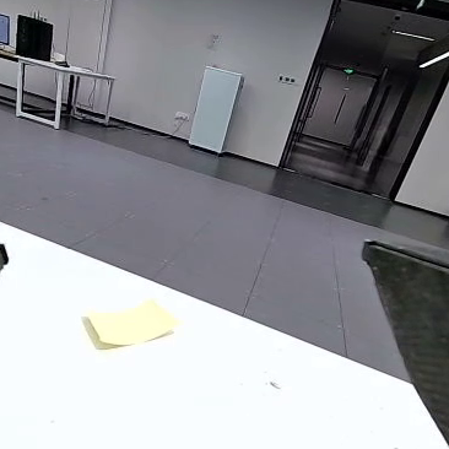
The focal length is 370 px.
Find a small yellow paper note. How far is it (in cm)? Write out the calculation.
Position in the image: (146, 322)
Edge pixels: (95, 332), (172, 316)
Apparent size = sqrt((172 - 95)**2 + (332 - 316)**2) = 79 px
True size ~ 8.8 cm
Distance from the camera = focal length * true size / apparent size = 370 * 8.8 / 79 = 41.2 cm
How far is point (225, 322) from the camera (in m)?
0.45
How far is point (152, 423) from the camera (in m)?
0.30
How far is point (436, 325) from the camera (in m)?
0.07
